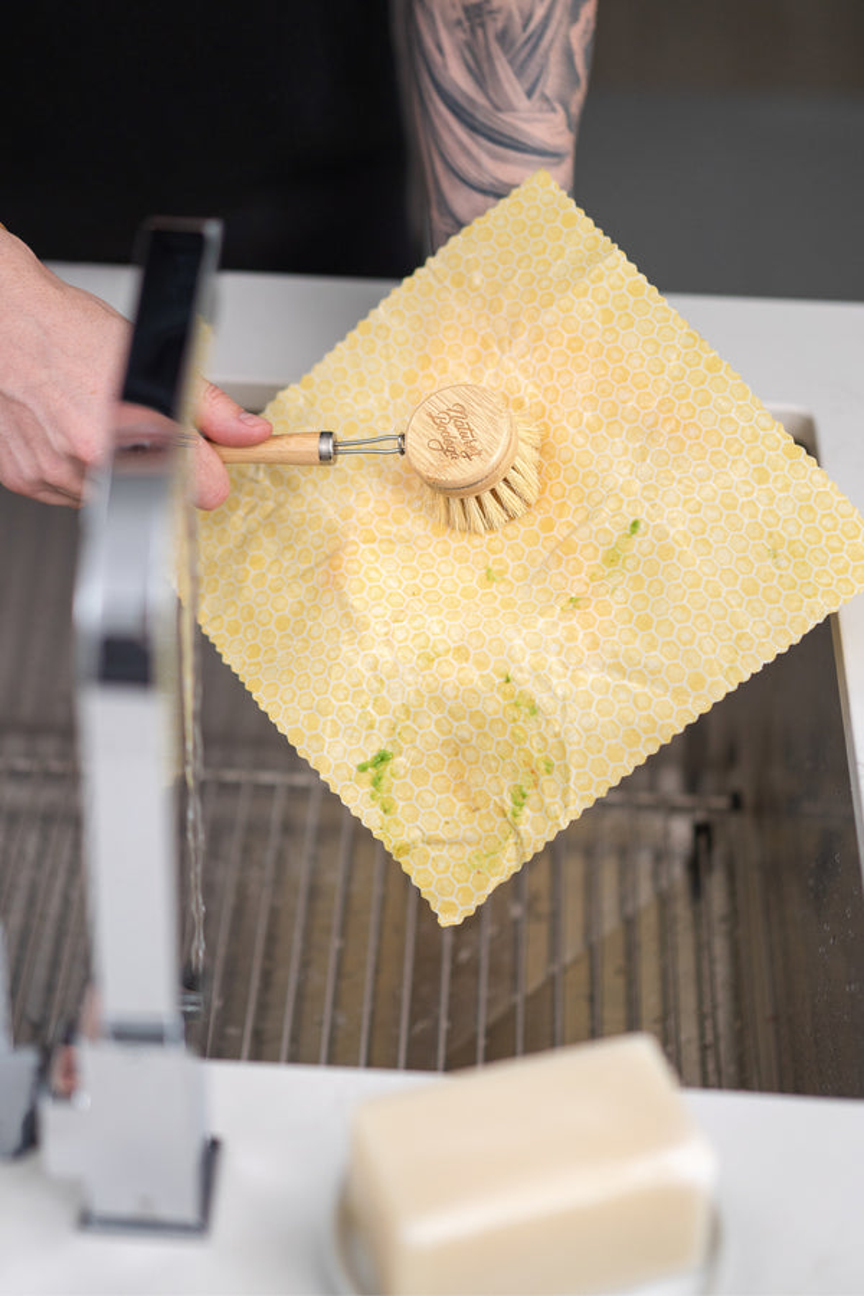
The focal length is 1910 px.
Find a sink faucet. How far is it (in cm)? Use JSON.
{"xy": [133, 782], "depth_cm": 61.1}
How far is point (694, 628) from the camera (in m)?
0.909
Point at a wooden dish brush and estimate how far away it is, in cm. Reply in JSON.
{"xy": [441, 455], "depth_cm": 92.5}
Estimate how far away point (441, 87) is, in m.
1.040
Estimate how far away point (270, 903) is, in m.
1.143
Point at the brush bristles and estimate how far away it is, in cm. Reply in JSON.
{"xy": [500, 494], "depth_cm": 93.5}
